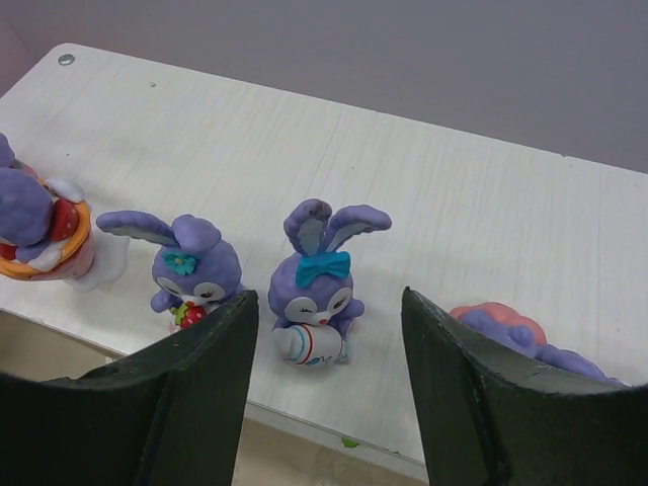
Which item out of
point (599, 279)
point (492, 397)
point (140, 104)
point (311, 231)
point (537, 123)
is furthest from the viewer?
point (537, 123)

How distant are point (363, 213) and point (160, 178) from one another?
0.531ft

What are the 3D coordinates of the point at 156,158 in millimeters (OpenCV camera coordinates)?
(-112, -58, 253)

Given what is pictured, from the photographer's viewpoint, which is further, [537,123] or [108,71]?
[537,123]

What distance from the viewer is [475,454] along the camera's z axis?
0.073 meters

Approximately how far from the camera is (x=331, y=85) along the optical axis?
571mm

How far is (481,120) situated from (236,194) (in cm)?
41.7

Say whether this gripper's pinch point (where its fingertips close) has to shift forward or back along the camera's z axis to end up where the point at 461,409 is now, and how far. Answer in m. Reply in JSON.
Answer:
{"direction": "back", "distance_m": 0.069}

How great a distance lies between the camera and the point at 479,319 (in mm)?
174

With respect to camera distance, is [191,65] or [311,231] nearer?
[311,231]

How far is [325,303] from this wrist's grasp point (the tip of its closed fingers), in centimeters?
1.0

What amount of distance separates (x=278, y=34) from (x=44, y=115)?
34.7 centimetres

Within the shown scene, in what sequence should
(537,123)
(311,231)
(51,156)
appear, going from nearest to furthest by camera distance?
(311,231), (51,156), (537,123)

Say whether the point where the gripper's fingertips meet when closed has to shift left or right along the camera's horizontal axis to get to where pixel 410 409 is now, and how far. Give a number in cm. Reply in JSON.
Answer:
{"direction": "right", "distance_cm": 3.7}

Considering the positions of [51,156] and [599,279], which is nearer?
[599,279]

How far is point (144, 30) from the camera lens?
23.71 inches

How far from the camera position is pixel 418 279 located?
8.32 inches

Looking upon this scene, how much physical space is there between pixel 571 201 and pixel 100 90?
1.063 ft

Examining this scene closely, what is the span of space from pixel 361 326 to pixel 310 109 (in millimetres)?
155

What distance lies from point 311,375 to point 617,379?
5.69 inches

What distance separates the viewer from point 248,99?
0.910 ft

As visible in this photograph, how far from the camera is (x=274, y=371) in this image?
189mm

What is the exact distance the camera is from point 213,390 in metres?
0.093

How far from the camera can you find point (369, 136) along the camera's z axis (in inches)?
10.24

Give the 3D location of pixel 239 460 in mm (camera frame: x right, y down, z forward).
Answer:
(-112, 256, 479)

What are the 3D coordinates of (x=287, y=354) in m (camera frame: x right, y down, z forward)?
(-0.018, 0.042, 0.158)

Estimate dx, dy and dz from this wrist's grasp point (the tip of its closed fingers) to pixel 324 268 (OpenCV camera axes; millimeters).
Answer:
(-1, -11, 1)
